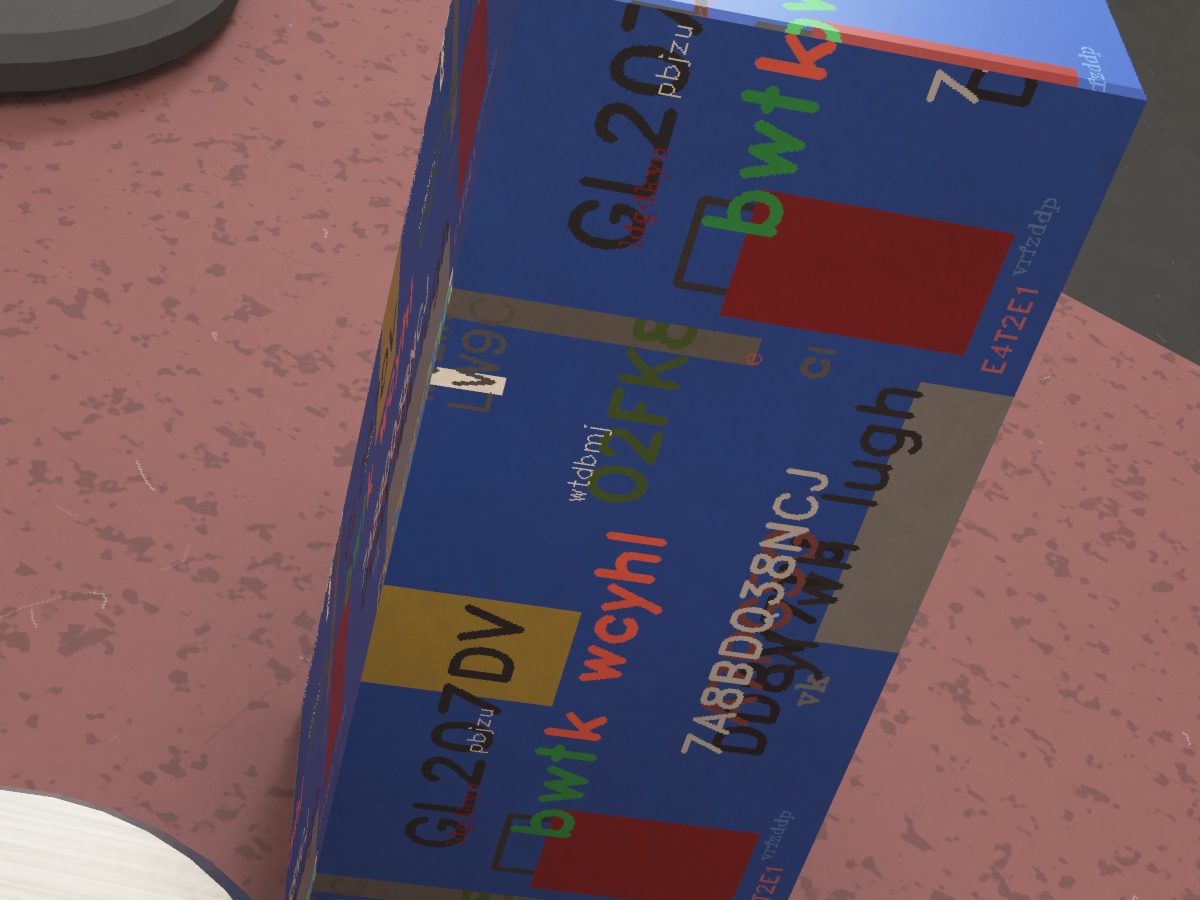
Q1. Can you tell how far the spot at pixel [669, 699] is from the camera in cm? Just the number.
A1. 30.6

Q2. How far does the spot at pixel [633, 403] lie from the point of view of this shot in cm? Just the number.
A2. 27.1

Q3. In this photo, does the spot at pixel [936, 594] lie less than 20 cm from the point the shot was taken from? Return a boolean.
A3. false

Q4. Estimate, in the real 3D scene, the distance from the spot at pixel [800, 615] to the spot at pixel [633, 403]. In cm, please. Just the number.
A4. 4.3

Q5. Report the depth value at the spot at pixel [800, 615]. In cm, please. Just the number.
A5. 29.6

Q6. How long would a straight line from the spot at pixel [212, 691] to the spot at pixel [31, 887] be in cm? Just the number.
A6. 17.5

